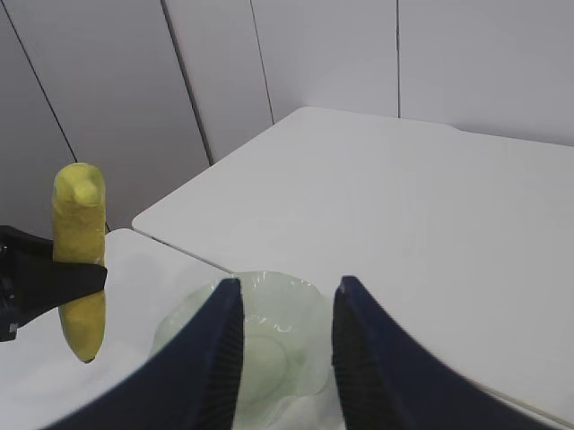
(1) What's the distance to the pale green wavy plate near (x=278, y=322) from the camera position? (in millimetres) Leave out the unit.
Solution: 573
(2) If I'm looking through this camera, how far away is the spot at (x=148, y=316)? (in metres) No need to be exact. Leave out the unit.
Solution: 0.64
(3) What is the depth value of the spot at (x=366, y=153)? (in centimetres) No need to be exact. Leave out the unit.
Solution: 95
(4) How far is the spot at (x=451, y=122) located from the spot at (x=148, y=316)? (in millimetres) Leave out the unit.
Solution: 747
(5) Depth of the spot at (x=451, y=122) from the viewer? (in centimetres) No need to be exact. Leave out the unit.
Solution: 99
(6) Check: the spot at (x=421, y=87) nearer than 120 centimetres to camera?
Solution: Yes.
